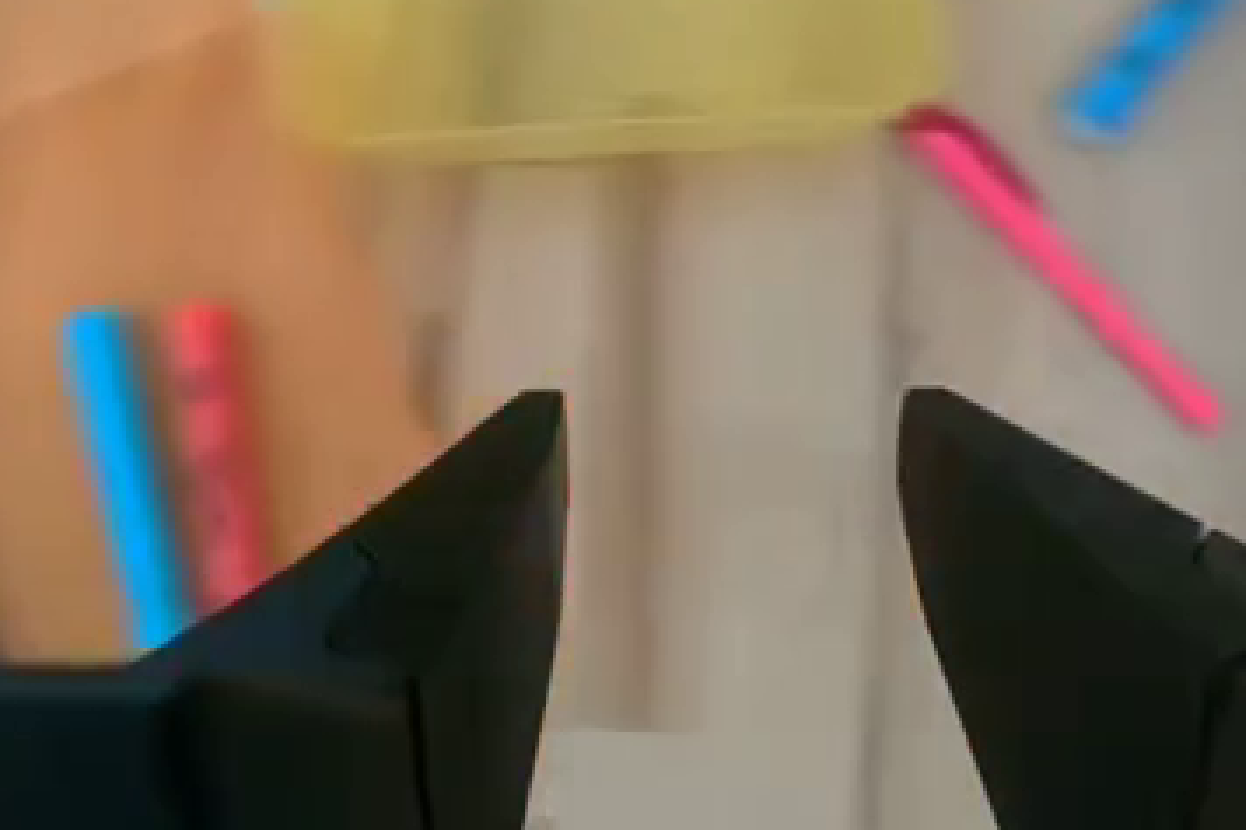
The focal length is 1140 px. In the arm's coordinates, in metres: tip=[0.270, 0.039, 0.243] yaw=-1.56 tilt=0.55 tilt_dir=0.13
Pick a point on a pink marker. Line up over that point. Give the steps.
Pink marker: at (936, 131)
Where the gripper would land: (735, 473)
Gap right in the image ≈ 0.066 m
Gap up in the image ≈ 0.108 m
Image right, in the arm's axes = (cos(yaw), sin(yaw)) = (cos(-1.56), sin(-1.56)) = (0.011, -1.000)
Image up, in the arm's axes = (-sin(yaw), cos(yaw)) = (1.000, 0.011)
Move = gap right · image right + gap up · image up = 0.066 · (0.011, -1.000) + 0.108 · (1.000, 0.011) = (0.109, -0.065) m
New position = tip + move = (0.270, 0.039) + (0.109, -0.065) = (0.379, -0.026) m
Length of the move = √(0.109² + (-0.065)²) = 0.127 m
Already lined up (within 0.02 m)? 0.127 ≥ 0.02, so no
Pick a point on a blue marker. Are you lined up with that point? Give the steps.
Blue marker: at (1107, 103)
Where the gripper would land: (735, 473)
Gap right in the image ≈ 0.118 m
Gap up in the image ≈ 0.113 m
Image right, in the arm's axes = (cos(yaw), sin(yaw)) = (cos(-1.56), sin(-1.56)) = (0.011, -1.000)
Image up, in the arm's axes = (-sin(yaw), cos(yaw)) = (1.000, 0.011)
Move = gap right · image right + gap up · image up = 0.118 · (0.011, -1.000) + 0.113 · (1.000, 0.011) = (0.114, -0.117) m
New position = tip + move = (0.270, 0.039) + (0.114, -0.117) = (0.384, -0.078) m
Length of the move = √(0.114² + (-0.117)²) = 0.163 m
Lined up (within 0.02 m)? 0.163 ≥ 0.02, so no
